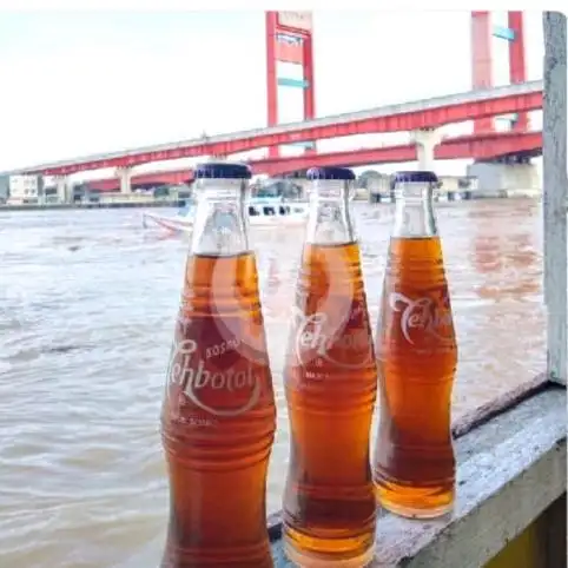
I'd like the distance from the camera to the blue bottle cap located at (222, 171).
Around 63.1 cm.
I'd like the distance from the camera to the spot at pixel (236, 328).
Around 63.1 cm.
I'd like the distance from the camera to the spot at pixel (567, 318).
Around 77.3 cm.
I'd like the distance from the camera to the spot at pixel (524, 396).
Around 77.1 cm.
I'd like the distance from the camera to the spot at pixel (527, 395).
Around 77.2 cm.
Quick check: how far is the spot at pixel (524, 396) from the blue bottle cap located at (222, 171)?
Around 27.3 cm.
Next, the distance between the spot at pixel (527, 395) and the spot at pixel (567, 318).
Around 5.7 cm.
